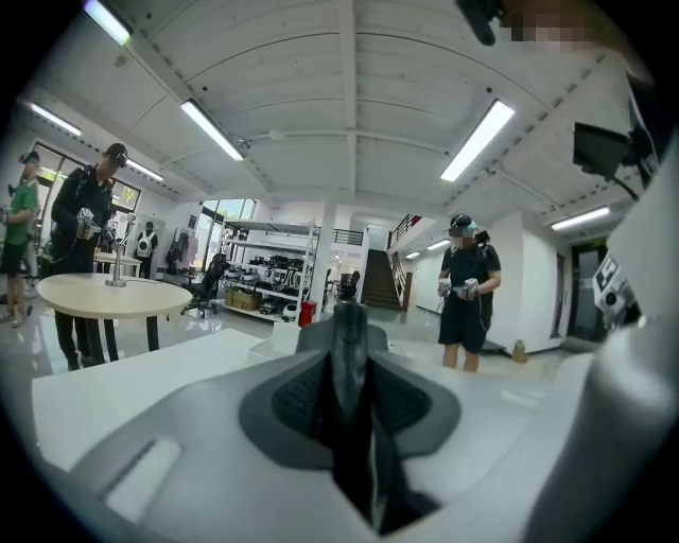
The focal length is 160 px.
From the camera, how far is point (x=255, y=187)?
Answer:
324.6 cm
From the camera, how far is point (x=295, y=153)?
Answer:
219.2 cm
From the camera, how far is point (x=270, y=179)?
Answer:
300.9 cm
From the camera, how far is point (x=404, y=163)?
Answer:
212.4 cm
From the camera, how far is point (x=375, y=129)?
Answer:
159.4 cm
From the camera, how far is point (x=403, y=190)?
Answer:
283.6 cm
